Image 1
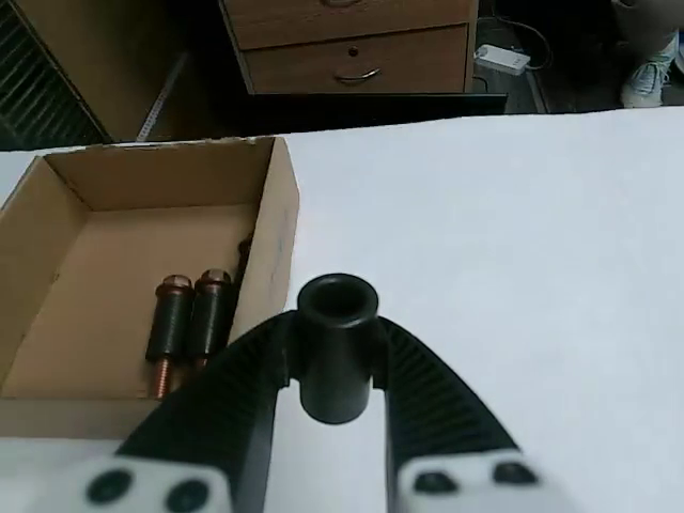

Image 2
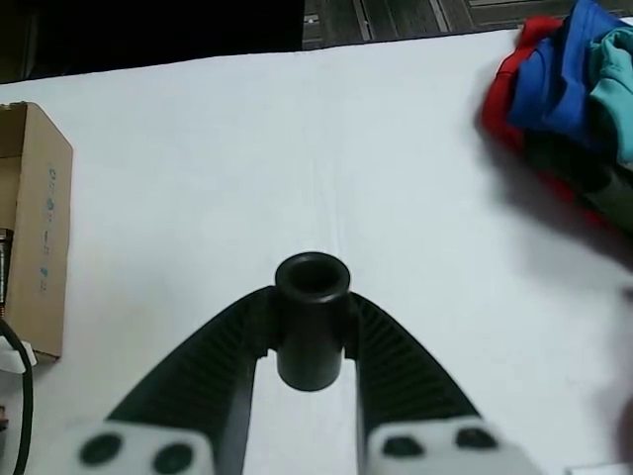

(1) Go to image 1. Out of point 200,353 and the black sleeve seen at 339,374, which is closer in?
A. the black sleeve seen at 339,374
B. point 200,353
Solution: A.
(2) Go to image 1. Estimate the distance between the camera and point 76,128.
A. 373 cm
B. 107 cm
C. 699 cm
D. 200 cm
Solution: B.
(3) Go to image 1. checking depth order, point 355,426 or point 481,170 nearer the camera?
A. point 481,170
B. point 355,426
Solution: B.
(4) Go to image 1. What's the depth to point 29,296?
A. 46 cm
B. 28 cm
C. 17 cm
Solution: B.
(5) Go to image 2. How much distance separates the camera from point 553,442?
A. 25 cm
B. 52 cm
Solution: A.
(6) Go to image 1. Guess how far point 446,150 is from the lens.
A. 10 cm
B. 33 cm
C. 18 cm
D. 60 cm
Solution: B.
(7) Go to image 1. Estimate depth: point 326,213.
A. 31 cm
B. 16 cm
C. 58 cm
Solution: A.
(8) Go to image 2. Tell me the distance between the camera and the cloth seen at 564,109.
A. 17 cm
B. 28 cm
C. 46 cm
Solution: B.
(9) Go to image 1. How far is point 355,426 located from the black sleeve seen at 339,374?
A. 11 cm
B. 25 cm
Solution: A.
